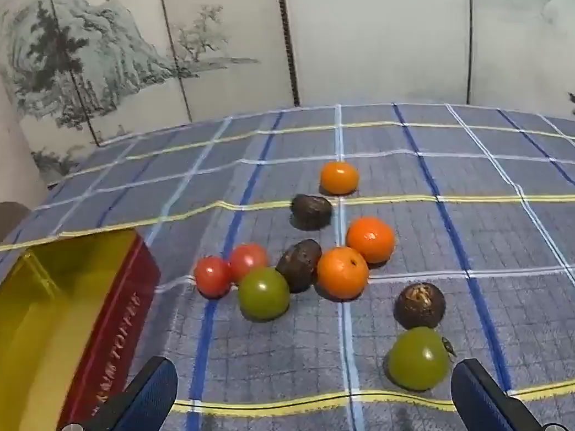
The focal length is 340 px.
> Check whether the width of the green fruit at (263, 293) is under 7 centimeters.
yes
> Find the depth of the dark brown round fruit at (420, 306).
20.8 centimeters
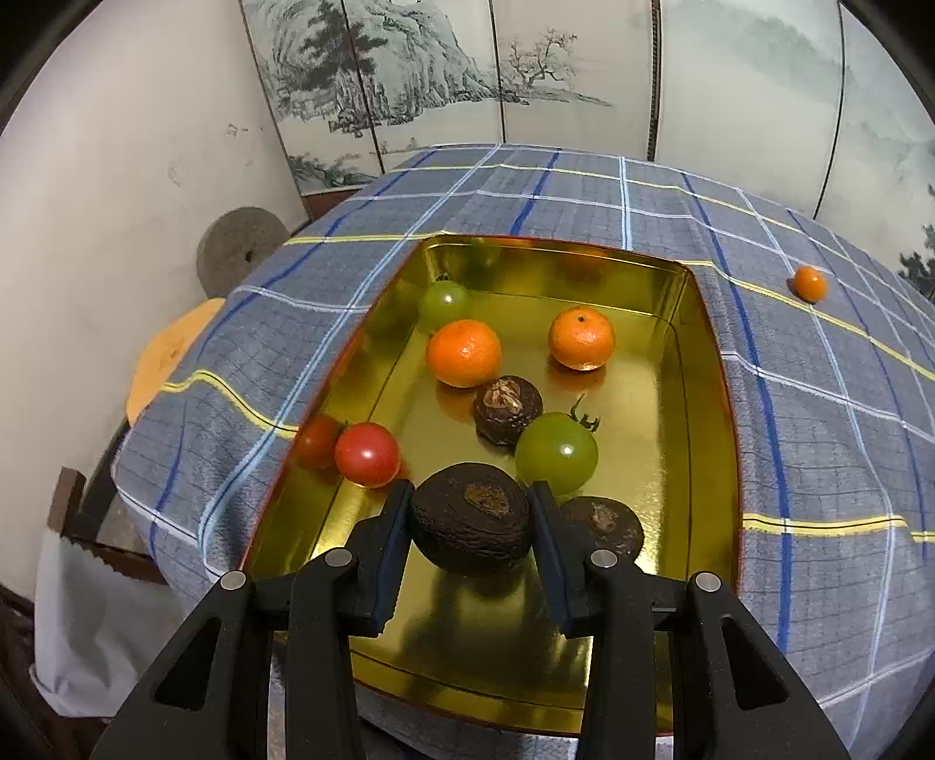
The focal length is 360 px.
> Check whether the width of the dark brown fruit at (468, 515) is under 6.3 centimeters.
yes
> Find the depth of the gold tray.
12.4 centimeters
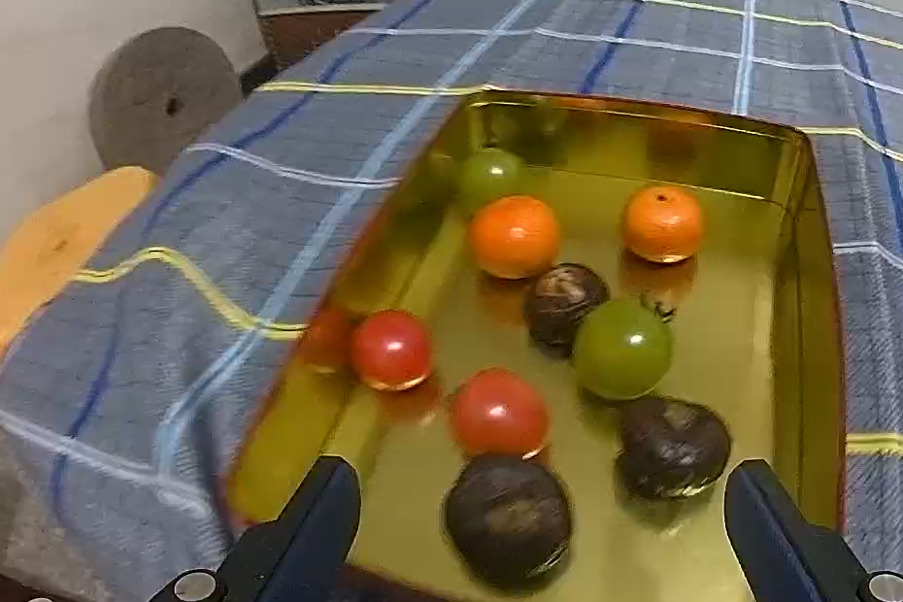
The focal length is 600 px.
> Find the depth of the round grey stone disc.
126.1 centimeters
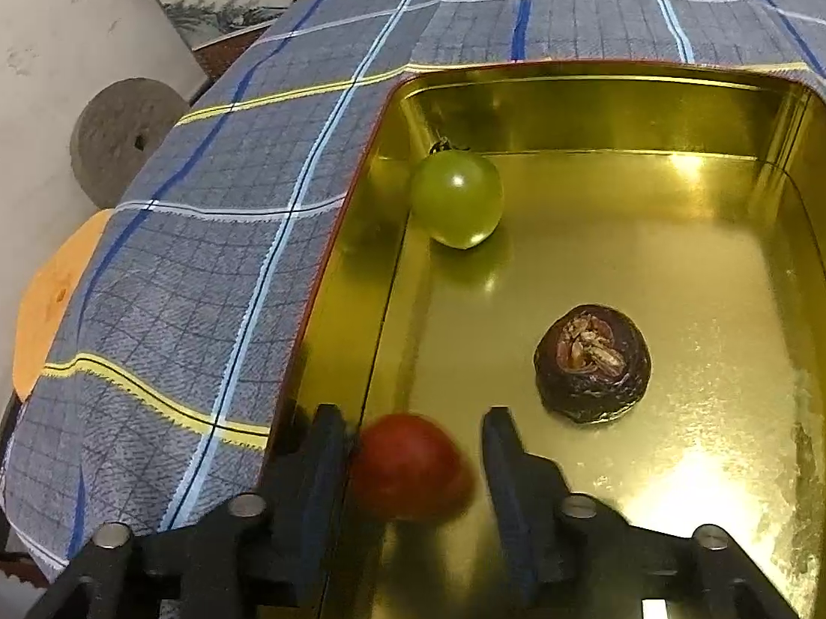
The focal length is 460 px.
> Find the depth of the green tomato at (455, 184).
15.3 centimeters
